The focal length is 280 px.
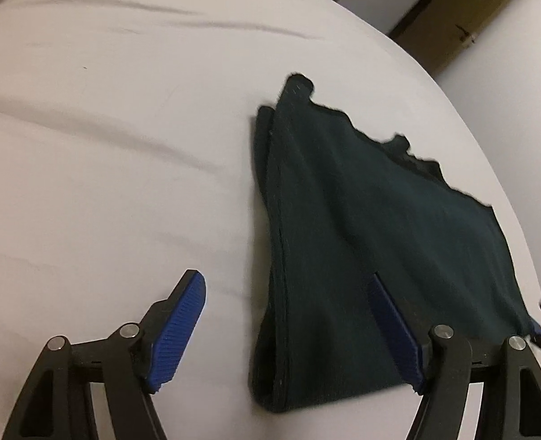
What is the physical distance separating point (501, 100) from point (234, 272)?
203.4 centimetres

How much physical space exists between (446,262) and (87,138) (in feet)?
1.065

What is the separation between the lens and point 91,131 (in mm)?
140

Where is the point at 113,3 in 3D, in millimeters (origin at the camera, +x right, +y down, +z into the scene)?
(-195, -253, 216)

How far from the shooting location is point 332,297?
16.7 cm

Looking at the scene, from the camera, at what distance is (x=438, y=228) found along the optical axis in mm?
268

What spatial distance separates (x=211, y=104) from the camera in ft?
0.680

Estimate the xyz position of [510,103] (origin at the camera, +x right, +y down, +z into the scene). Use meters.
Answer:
(1.527, -0.724, 1.167)

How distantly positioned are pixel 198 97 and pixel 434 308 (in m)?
0.273

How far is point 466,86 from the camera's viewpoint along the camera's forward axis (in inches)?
59.84

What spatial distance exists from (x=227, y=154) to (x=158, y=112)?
59mm

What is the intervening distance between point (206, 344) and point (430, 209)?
0.271 metres

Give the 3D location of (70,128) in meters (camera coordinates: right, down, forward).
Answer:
(-0.124, -0.054, 0.133)

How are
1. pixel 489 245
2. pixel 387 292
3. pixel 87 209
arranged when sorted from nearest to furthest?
pixel 387 292
pixel 87 209
pixel 489 245

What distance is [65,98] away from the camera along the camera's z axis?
140 mm

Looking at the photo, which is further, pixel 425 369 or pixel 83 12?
pixel 83 12

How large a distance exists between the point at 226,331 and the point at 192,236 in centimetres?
5.2

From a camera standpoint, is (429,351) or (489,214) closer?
(429,351)

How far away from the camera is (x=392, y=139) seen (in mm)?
336

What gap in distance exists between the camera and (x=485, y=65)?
134.8 centimetres

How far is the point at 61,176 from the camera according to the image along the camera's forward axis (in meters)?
0.113

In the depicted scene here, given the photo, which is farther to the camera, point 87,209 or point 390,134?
point 390,134

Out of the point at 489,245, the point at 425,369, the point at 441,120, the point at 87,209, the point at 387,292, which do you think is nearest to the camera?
the point at 425,369
